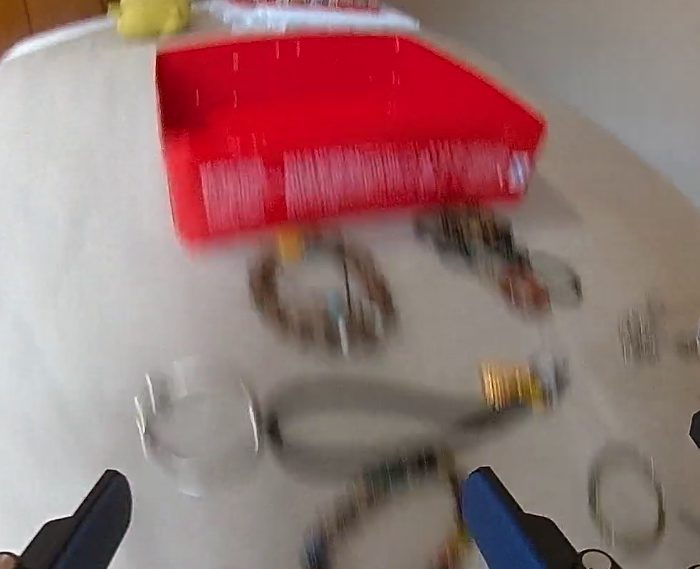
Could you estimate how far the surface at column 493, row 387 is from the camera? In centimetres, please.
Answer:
About 18.5 centimetres.
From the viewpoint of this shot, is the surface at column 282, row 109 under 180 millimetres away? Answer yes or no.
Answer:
No
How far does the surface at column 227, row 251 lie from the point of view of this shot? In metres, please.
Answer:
Estimated at 0.233 metres.
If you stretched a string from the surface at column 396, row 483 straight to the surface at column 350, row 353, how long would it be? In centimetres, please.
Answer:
I get 6.2 centimetres.
